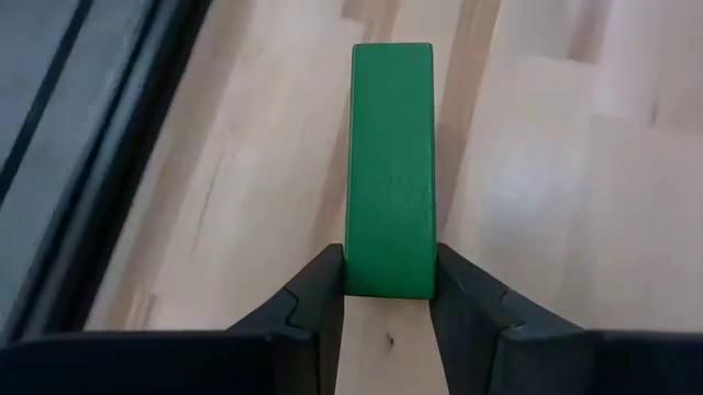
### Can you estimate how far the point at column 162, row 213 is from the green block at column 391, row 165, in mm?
111 millimetres

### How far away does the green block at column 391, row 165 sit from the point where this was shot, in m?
0.091 metres

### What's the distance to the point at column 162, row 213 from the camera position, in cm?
15.2 centimetres

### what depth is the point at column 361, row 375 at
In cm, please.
12.6 centimetres

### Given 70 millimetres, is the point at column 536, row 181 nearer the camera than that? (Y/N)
N

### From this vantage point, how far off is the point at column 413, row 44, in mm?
97 millimetres

